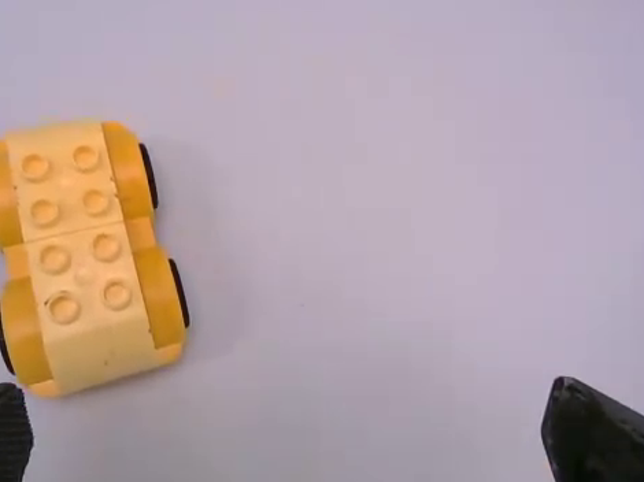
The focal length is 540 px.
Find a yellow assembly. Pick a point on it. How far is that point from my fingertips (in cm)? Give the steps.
Where the fingertips would meet: pixel (285, 411), depth ~ 9.5 cm
Yellow assembly: pixel (92, 311), depth ~ 16.7 cm
Forward = object depth - fingertip depth = 16.7 - 9.5 = 7.2 cm
Right of the fingertips ~ -5.9 cm
Down from the fingertips ~ -0.5 cm
Distance = sqrt(forward**2 + right**2 + down**2) = sqrt(7.2**2 + (-5.9)**2 + (-0.5)**2) = 9.3 cm
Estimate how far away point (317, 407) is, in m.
0.212
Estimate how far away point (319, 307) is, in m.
0.225
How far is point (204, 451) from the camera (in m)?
0.198
